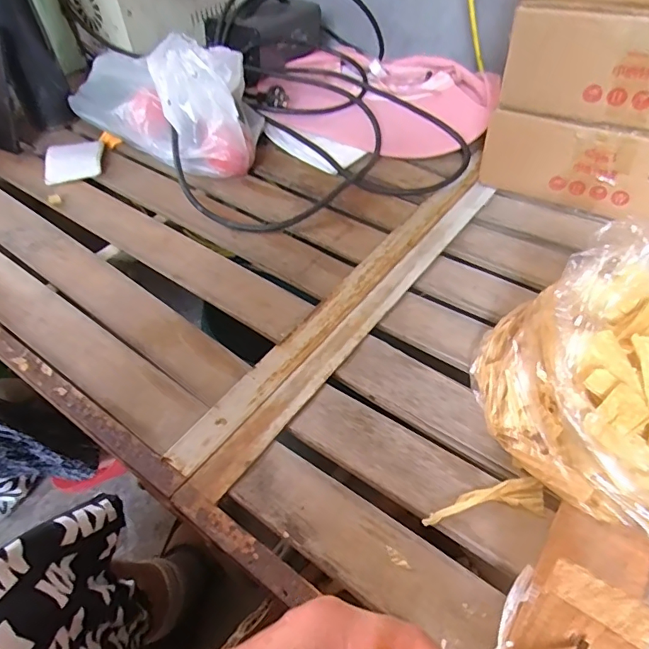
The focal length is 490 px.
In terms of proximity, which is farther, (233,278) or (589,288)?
(233,278)

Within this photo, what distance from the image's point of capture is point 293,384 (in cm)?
46.5

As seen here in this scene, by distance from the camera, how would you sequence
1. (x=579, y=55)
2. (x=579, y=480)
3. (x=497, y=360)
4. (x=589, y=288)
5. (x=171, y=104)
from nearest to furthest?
(x=589, y=288) < (x=579, y=480) < (x=497, y=360) < (x=579, y=55) < (x=171, y=104)

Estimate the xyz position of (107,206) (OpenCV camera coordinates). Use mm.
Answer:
(-281, -152, 638)

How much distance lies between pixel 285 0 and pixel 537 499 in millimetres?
949

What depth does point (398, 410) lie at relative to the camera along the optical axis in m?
0.441

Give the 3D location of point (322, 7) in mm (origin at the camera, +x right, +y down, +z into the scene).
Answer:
(-4, -630, 980)

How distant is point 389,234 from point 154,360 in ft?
1.028

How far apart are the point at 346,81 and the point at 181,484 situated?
0.707m

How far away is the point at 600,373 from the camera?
0.327 metres

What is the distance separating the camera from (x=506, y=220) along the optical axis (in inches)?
24.51

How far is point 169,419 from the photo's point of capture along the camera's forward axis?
0.444 metres

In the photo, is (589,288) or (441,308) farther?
(441,308)

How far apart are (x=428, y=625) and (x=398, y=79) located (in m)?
0.779

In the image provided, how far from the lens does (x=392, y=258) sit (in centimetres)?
58.1

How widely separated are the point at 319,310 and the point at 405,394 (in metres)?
0.137

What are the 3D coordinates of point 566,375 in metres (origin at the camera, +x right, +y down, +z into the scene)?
(0.148, 0.031, 0.302)

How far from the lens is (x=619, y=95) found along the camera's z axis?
0.518 m

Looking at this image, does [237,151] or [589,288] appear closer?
[589,288]

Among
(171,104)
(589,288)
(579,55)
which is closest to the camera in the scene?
(589,288)

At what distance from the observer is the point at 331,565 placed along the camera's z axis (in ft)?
1.152

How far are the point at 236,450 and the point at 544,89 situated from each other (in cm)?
50.5

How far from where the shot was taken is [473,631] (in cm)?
31.9
